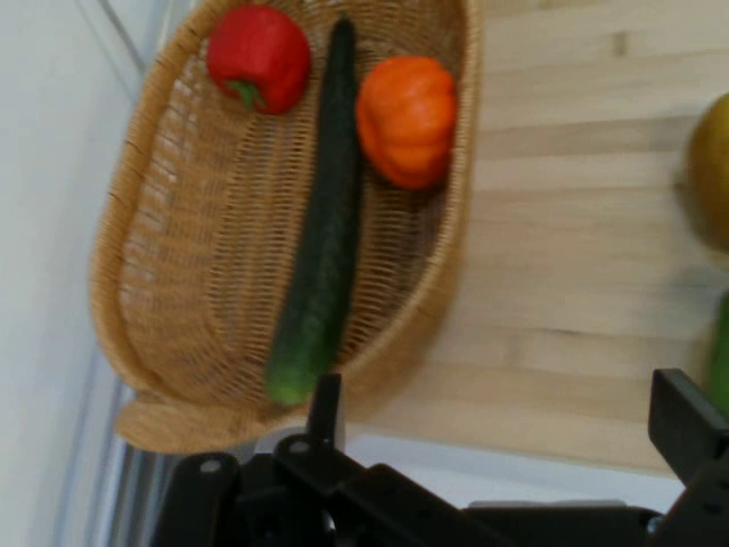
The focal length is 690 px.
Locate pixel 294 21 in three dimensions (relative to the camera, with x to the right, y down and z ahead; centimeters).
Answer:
(-5.7, -20.5, 56.4)

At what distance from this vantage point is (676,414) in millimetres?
158

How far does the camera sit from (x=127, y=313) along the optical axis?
478 mm

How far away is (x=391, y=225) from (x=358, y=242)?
0.060m

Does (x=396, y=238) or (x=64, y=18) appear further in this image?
(x=64, y=18)

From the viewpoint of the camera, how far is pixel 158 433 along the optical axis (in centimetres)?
38.9

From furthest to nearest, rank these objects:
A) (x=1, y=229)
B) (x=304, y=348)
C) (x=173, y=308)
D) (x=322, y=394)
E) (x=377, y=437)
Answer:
(x=1, y=229), (x=173, y=308), (x=377, y=437), (x=304, y=348), (x=322, y=394)

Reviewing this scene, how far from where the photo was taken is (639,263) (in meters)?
0.407

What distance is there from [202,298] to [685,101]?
354 millimetres

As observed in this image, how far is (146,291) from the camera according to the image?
0.499 metres

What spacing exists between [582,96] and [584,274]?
0.420 ft

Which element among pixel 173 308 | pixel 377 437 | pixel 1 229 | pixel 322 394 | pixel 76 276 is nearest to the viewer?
pixel 322 394

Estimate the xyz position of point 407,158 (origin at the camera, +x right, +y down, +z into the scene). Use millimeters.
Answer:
(26, -70, 425)

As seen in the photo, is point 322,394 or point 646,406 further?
point 646,406

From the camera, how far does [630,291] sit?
0.403 meters

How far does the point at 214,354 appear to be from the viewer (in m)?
0.488

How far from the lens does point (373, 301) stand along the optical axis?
1.505 feet

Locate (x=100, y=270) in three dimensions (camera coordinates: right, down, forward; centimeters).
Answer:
(-18.0, -0.2, 47.4)

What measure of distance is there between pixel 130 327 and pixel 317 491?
388mm

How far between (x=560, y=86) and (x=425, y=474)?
27.4 cm

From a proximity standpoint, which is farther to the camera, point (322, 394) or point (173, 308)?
point (173, 308)

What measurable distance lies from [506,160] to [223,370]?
242 millimetres

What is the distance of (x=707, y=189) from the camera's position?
0.370m
